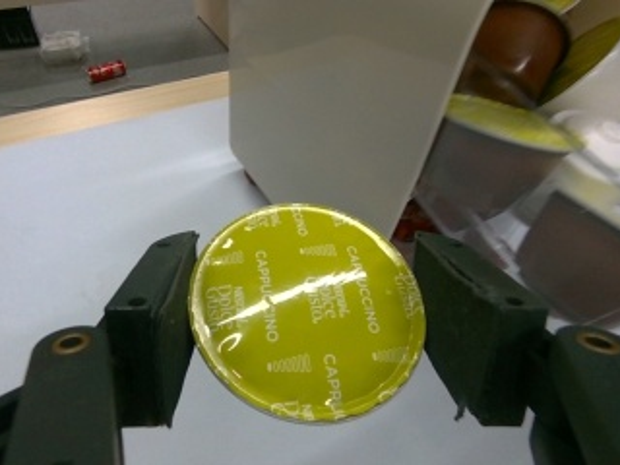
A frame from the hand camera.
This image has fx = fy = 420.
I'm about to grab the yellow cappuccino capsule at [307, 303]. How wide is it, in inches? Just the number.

1.9

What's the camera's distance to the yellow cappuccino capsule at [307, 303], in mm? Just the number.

90

